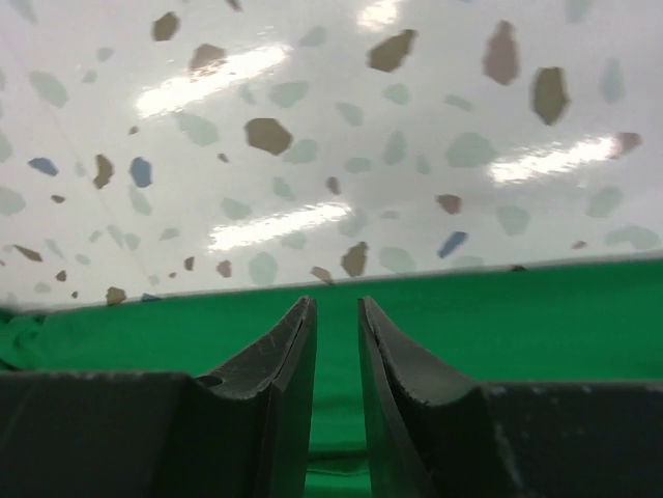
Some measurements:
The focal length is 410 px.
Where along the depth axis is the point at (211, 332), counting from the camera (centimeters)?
Roughly 23.7 cm.
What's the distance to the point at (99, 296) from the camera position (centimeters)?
Roughly 24.8 cm.
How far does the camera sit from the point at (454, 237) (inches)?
Roughly 7.2 in.
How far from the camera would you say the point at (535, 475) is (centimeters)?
Roughly 2.9 cm.
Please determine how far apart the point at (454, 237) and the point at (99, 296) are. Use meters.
Roughly 0.212 m.
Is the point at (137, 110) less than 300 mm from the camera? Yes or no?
Yes.
